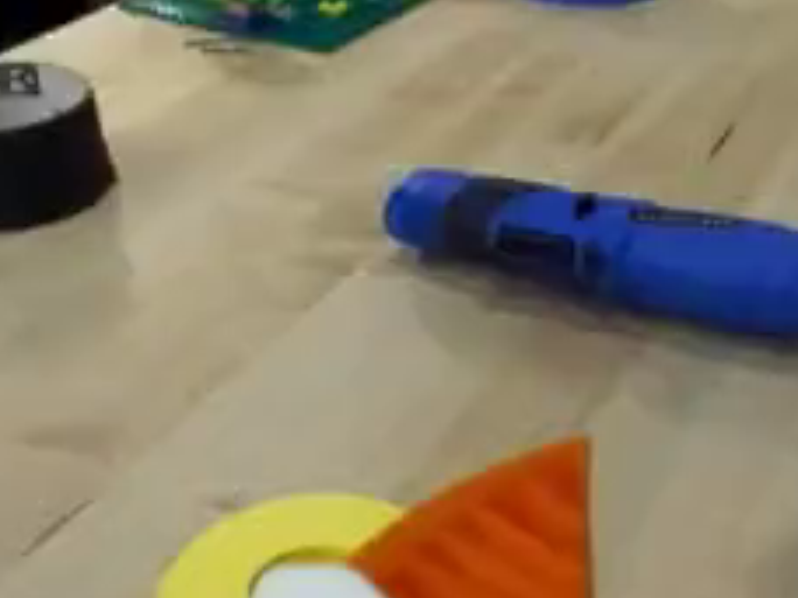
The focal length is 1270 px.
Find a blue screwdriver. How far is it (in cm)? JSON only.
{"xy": [726, 274], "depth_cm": 51.1}
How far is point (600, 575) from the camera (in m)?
0.41
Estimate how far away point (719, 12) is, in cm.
87.1
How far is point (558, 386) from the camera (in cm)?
50.3
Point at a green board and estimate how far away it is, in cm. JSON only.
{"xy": [306, 15], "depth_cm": 82.8}
